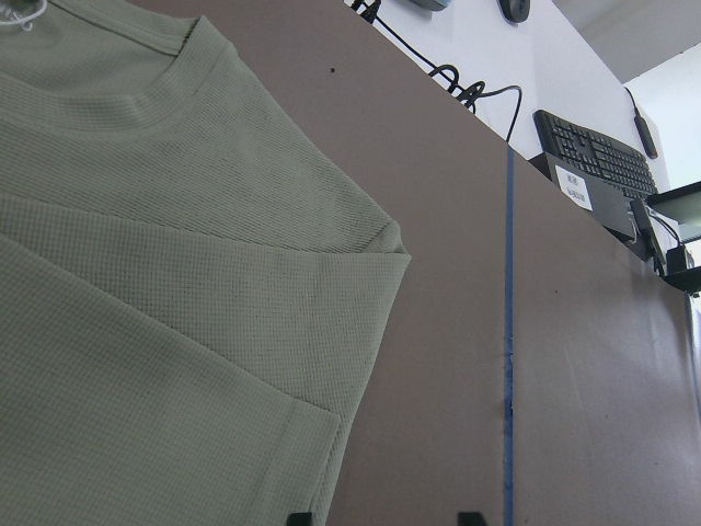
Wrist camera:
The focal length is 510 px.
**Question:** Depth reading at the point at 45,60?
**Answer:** 23.6 cm.

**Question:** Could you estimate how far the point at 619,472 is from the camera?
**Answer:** 46.6 cm.

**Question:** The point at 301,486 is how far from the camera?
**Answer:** 25.4 cm.

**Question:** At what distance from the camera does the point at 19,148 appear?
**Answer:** 21.8 cm.

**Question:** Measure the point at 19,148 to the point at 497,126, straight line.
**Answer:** 64.5 cm.

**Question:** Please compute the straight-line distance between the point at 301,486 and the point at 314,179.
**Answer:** 18.1 cm.

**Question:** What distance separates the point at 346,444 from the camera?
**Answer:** 28.2 cm.

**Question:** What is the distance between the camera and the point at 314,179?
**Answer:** 32.8 cm.

